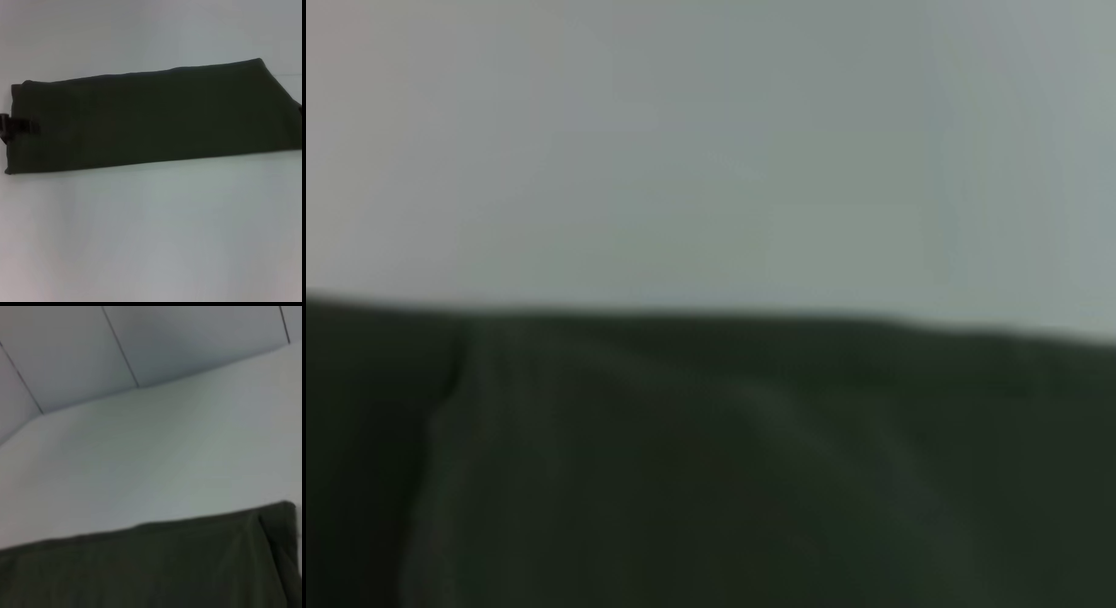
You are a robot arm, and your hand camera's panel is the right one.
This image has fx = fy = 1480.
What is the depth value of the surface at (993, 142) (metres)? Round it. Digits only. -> 0.52
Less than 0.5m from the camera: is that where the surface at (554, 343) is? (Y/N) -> Y.
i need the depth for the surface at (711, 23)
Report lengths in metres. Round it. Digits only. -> 0.48
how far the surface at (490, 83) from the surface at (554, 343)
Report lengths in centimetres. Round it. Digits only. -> 9
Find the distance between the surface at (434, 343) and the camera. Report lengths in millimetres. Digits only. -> 330
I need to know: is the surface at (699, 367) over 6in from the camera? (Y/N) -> Y.
